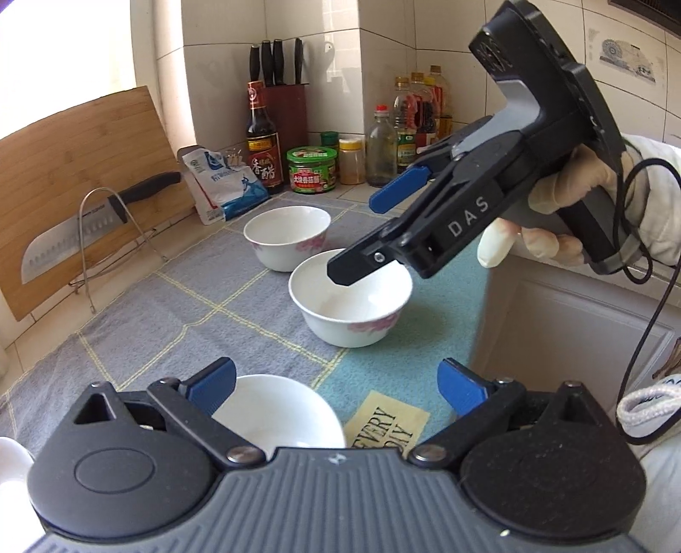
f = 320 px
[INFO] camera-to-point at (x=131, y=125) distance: 392 millimeters
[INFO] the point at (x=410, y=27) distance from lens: 701 millimeters
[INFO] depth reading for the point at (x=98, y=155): 352 millimeters
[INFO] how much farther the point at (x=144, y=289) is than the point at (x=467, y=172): 260 millimeters
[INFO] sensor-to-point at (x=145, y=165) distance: 419 millimeters
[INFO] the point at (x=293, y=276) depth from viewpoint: 298 millimeters
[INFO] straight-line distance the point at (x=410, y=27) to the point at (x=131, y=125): 816 millimeters
